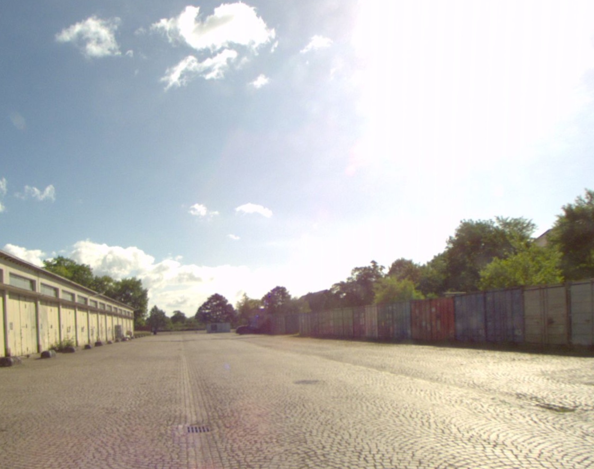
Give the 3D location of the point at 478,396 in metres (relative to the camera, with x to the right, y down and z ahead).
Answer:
(3.93, 3.56, 10.49)

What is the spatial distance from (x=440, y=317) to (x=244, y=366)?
13.9m

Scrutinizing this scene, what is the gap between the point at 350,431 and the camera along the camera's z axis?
270 inches

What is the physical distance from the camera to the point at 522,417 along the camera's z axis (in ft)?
26.1

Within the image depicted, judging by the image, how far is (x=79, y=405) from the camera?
9.60 meters

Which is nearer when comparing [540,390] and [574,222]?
[540,390]

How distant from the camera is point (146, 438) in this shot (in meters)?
6.91

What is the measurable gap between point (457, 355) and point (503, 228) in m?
41.7

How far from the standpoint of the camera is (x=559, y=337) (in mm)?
19765

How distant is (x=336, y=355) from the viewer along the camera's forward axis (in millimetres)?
22263

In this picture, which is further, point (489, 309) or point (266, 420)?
point (489, 309)

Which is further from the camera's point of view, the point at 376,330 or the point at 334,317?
the point at 334,317

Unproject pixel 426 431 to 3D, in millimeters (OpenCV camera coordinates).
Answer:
(1882, 2882, 6841)

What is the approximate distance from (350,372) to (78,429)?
9678 millimetres

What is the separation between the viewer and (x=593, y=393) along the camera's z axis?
10.1 metres

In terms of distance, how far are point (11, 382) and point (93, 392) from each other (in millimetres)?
4168

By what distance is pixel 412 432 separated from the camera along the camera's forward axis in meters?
6.74

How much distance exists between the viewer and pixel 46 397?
35.2 ft

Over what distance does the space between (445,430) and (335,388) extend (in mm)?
4916

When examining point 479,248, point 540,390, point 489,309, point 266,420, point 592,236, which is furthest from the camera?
point 479,248

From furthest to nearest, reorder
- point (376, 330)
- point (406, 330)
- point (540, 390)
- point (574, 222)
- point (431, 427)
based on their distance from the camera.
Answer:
point (574, 222)
point (376, 330)
point (406, 330)
point (540, 390)
point (431, 427)

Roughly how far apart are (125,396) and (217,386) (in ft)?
8.72

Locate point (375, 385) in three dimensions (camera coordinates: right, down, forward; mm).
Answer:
(1952, 3872, 12042)
